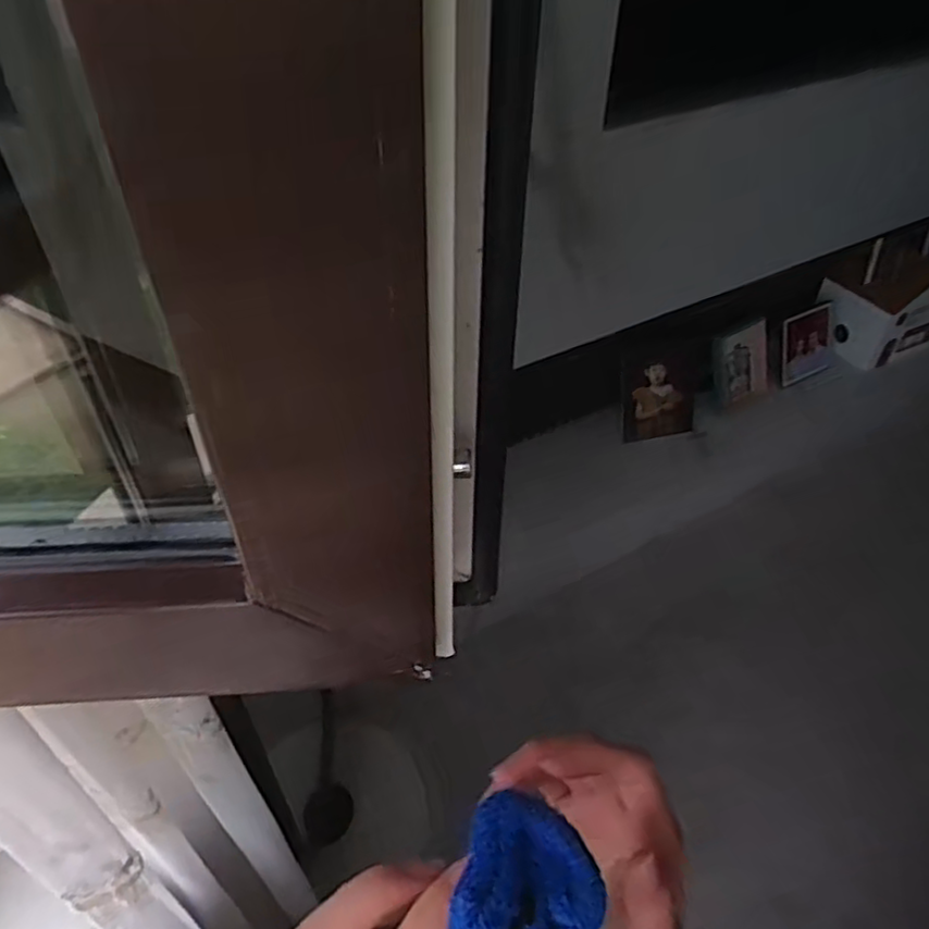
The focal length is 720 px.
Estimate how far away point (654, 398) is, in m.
1.758
